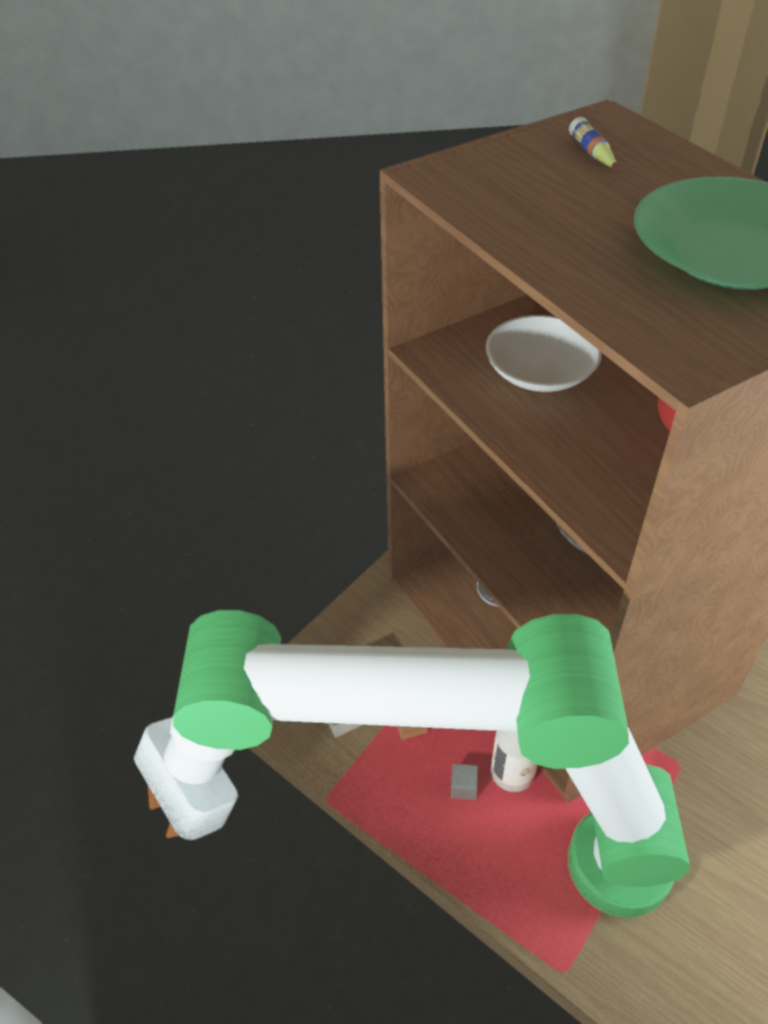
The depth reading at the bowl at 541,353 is 0.913 m.
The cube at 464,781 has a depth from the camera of 0.989 m.
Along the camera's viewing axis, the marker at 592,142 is 0.790 m out.
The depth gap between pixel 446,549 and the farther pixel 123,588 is 0.834 m.
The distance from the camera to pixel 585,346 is 0.897 m.
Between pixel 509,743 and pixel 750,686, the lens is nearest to pixel 509,743.
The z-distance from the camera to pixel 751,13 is 2.732 m.
